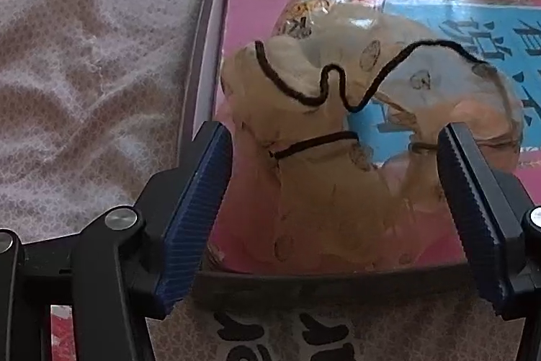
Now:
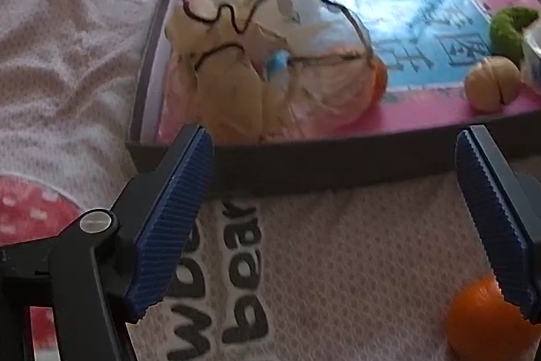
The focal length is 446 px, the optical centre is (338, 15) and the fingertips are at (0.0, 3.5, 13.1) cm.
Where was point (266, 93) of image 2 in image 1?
[376, 185]
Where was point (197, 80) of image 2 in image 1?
[279, 168]
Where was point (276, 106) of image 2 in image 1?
[388, 202]
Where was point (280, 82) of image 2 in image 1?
[395, 170]
